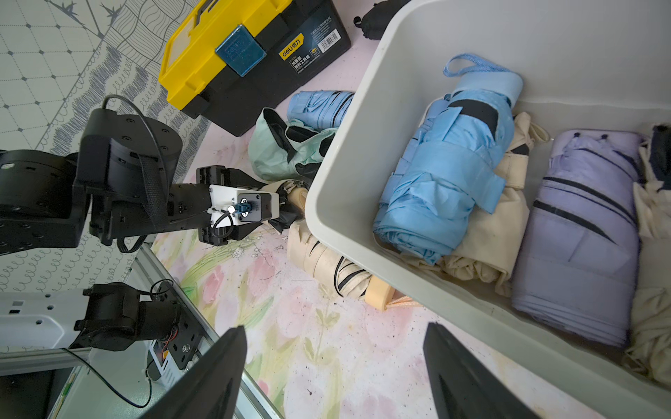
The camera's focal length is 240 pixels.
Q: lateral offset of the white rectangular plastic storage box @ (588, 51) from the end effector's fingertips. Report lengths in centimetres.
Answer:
18.2 cm right
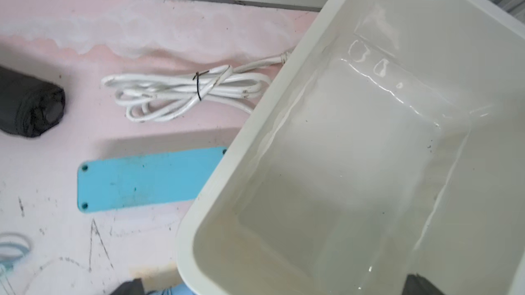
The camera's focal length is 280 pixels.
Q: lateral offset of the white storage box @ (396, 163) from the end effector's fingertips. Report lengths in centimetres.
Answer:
15.5 cm right
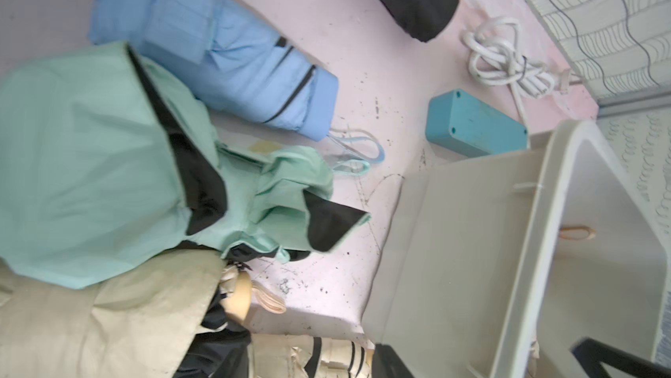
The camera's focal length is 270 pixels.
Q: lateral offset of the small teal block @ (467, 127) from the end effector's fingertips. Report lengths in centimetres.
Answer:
17.3 cm right
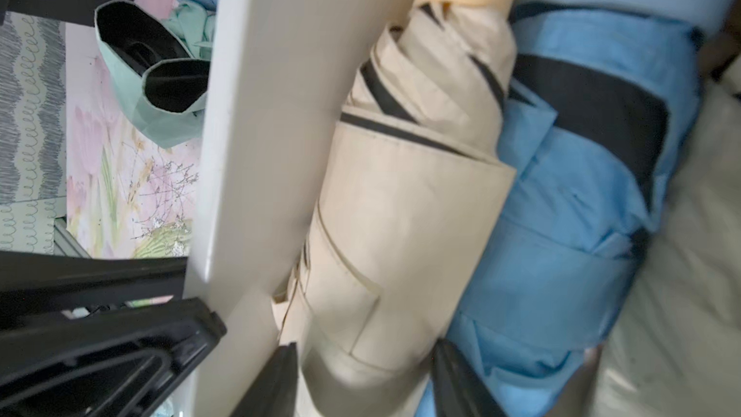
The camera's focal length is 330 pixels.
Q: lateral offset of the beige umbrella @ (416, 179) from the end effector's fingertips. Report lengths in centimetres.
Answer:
1.3 cm right
